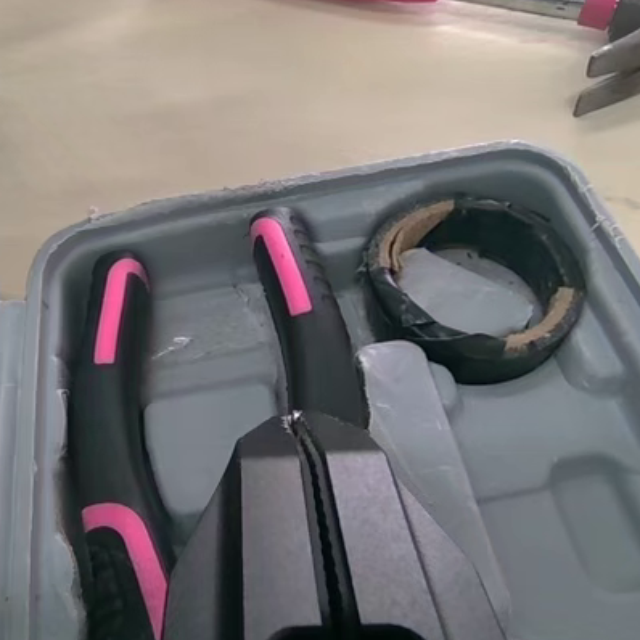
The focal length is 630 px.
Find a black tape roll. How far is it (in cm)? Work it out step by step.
Pixel: (513, 237)
Edges: (389, 220), (560, 342)
Size in pixels = sqrt((560 - 389)^2 + (342 - 220)^2) = 210 px
Actual size: about 4.4 cm
Distance from the camera = focal length * actual size / size in pixels = 630 * 4.4 / 210 = 13.2 cm
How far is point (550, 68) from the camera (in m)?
0.183
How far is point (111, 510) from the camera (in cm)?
11.3
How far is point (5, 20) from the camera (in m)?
0.241
